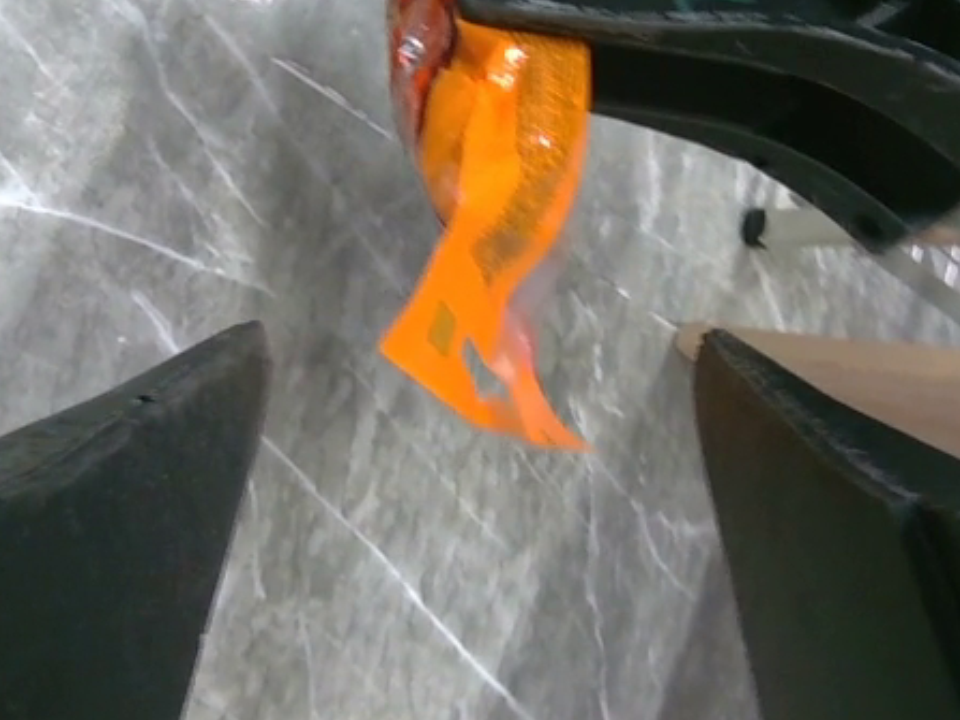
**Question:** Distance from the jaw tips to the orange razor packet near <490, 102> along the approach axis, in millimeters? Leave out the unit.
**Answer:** 46

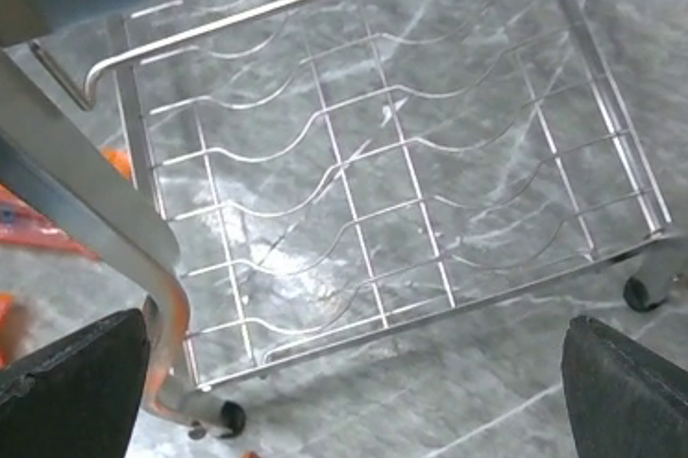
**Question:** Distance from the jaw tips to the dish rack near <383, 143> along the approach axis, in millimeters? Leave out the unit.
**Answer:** 284

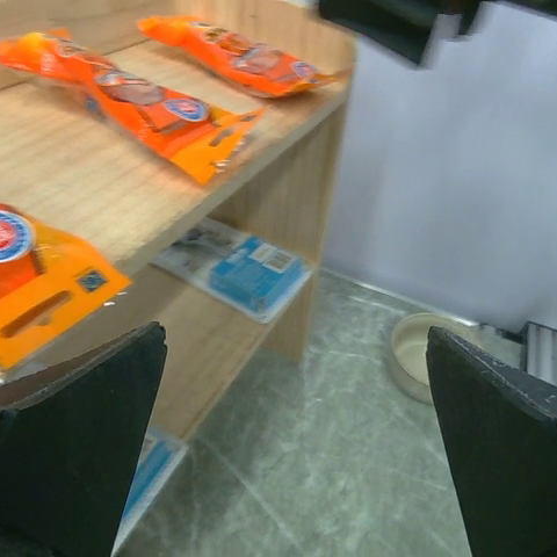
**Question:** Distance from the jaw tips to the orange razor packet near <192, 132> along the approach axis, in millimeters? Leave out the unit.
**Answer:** 154

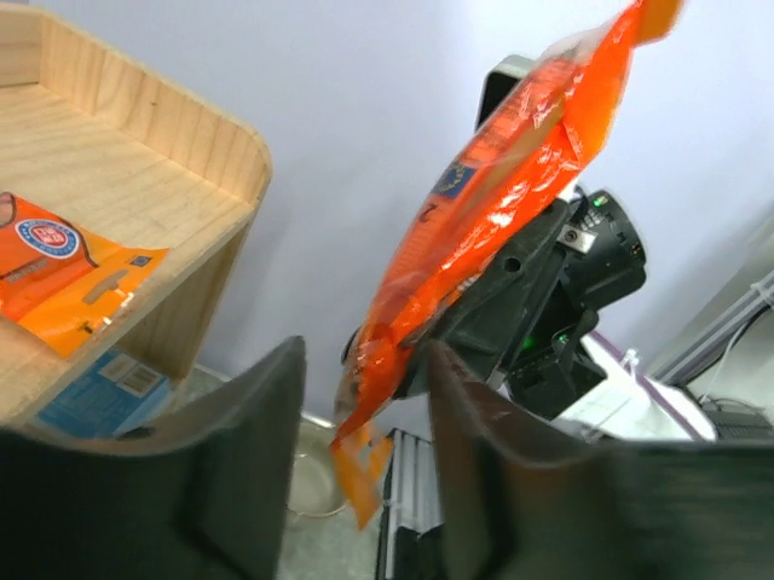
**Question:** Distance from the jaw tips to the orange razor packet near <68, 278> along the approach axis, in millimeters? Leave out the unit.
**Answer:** 54

